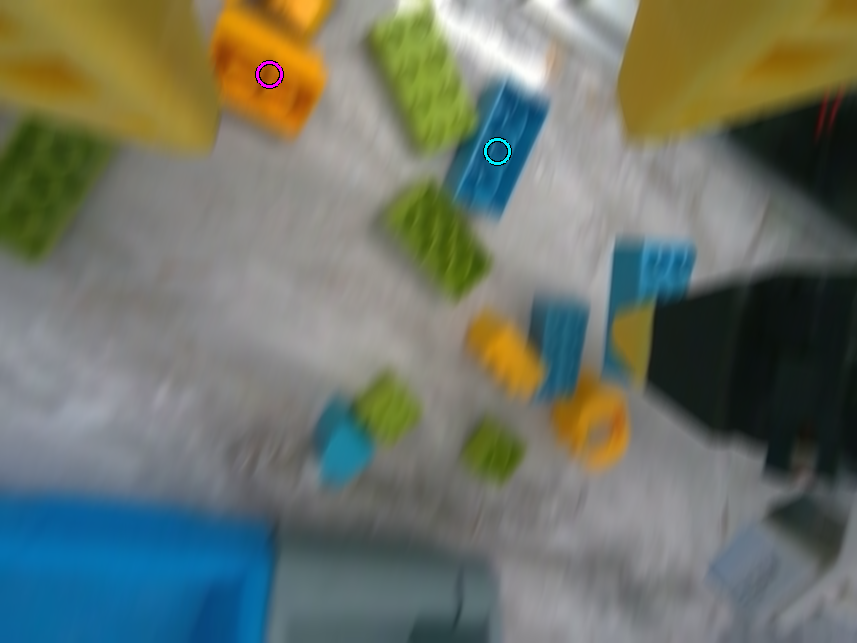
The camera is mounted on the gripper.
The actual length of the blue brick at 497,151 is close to seven centimetres.
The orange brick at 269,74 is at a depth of twenty-two centimetres.
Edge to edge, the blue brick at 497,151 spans three centimetres.
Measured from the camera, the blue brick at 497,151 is twenty-eight centimetres away.
